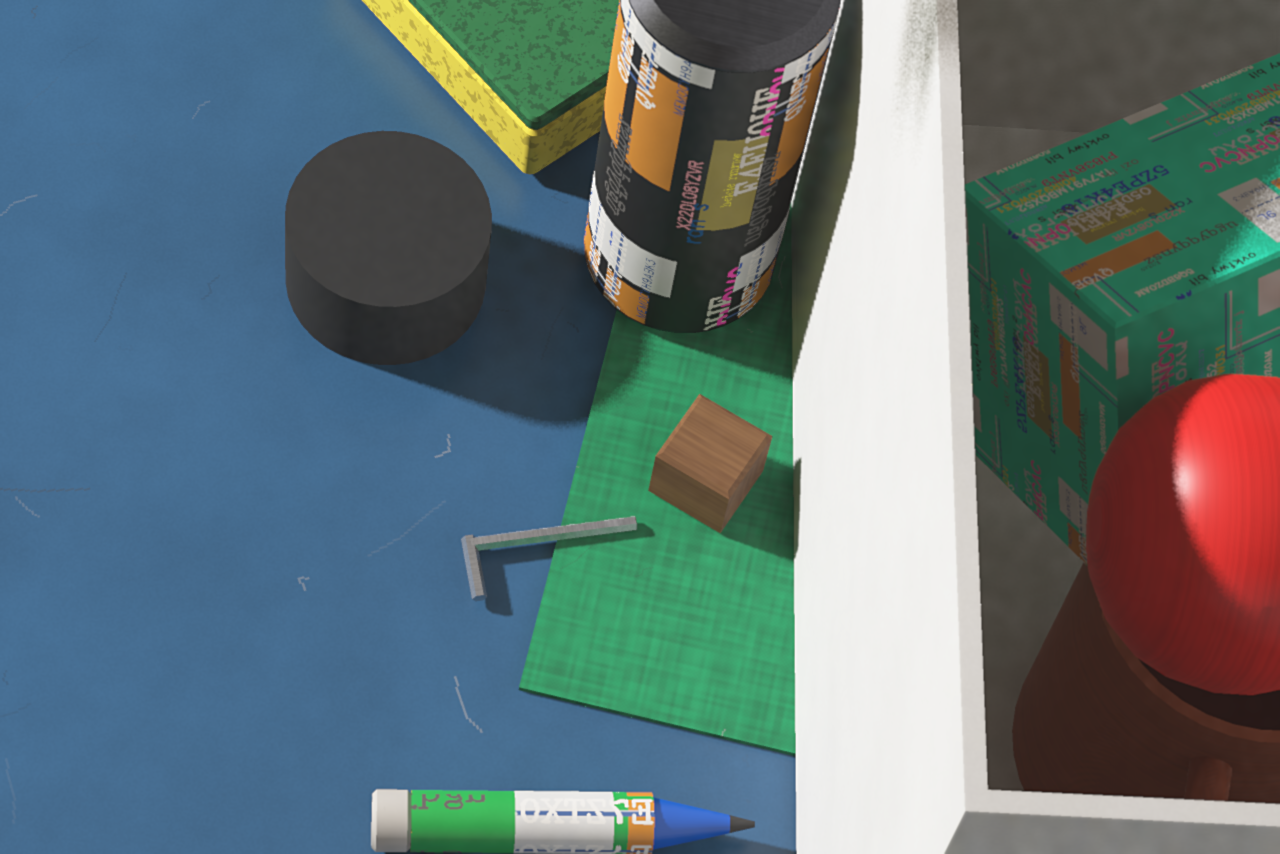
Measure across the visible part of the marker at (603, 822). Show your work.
True size ≈ 9.6 cm
Edge pixels: (372, 820), (754, 824)
Size in pixels = √((754 - 372)² + (824 - 820)²) = 382 px
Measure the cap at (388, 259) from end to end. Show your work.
True size ≈ 6.3 cm
Edge pixels: (388, 131), (388, 364)
Size in pixels = 364 - 131 = 233 px
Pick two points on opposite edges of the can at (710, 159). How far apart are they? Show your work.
True size ≈ 5.2 cm
Edge pixels: (598, 143), (798, 172)
Size in pixels = √((798 - 598)² + (172 - 143)²) = 202 px
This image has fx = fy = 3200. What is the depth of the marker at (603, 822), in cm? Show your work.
Distance = focal length · true size / size in pixels = 3200 · 9.6 / 382 = 80.4 cm
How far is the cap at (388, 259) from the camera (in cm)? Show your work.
Distance = focal length · true size / size in pixels = 3200 · 6.3 / 233 = 86.5 cm
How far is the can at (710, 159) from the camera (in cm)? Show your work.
Distance = focal length · true size / size in pixels = 3200 · 5.2 / 202 = 82.4 cm
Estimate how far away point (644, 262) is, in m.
0.844
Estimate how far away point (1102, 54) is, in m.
0.882
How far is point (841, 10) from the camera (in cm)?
81.4
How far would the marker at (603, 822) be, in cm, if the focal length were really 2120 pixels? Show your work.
Distance = focal length · true size / size in pixels = 2120 · 9.6 / 382 = 53.3 cm
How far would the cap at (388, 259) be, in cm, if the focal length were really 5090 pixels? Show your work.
Distance = focal length · true size / size in pixels = 5090 · 6.3 / 233 = 137.6 cm
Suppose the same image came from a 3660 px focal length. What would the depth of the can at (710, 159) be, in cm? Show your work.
Distance = focal length · true size / size in pixels = 3660 · 5.2 / 202 = 94.2 cm
